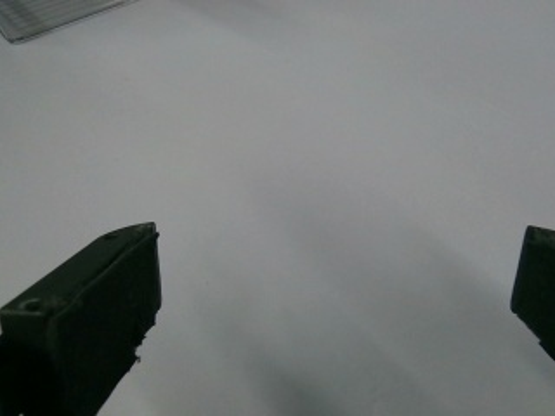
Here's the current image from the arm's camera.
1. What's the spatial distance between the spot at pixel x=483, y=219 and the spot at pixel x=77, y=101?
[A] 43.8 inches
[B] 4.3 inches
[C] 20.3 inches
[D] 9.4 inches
D
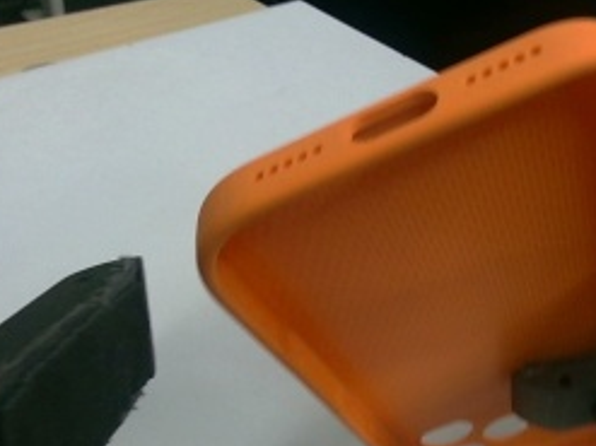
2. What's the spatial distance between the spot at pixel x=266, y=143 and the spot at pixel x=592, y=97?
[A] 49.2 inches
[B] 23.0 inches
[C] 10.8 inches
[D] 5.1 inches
C
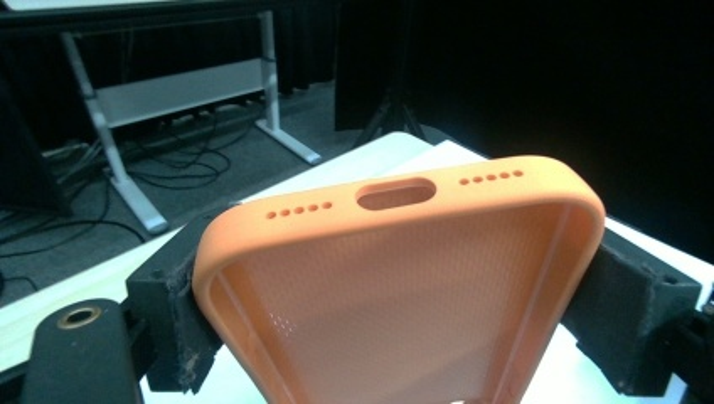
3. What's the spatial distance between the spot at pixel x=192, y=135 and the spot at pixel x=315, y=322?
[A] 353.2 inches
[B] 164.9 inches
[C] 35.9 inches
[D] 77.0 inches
D
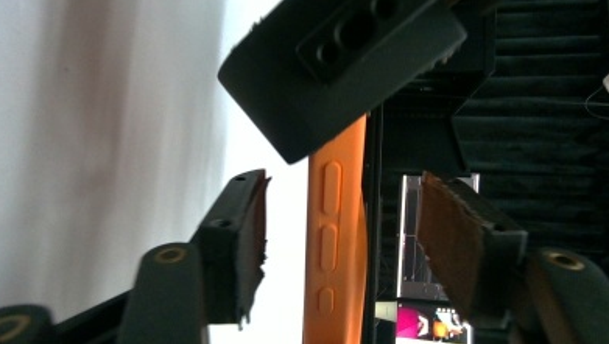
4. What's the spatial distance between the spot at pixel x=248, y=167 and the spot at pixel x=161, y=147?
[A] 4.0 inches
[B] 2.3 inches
A
